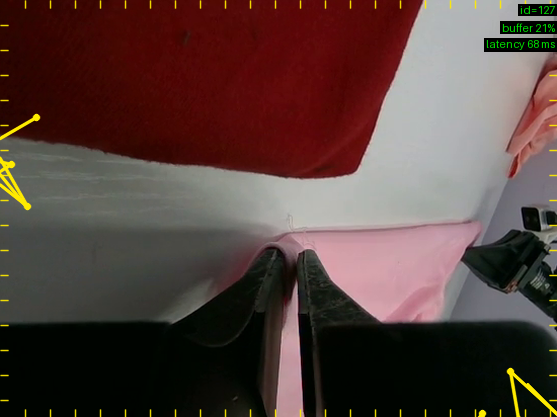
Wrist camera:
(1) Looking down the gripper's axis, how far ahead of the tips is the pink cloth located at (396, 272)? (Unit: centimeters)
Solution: 8.7 cm
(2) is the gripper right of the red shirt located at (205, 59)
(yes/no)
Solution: yes
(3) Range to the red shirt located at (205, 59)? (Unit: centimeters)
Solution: 7.0 cm
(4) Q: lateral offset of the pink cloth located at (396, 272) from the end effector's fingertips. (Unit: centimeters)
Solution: right: 8.2 cm
